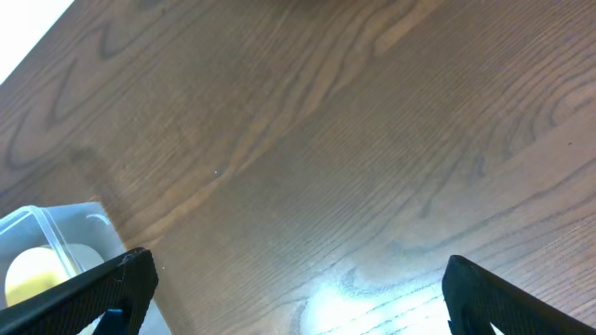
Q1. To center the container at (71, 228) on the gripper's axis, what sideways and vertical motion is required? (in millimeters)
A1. left 289 millimeters and down 160 millimeters

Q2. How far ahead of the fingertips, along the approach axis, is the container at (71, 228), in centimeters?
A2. roughly 24.2 centimeters

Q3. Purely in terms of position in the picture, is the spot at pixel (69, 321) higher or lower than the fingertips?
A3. lower

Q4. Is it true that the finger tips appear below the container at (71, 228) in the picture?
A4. yes

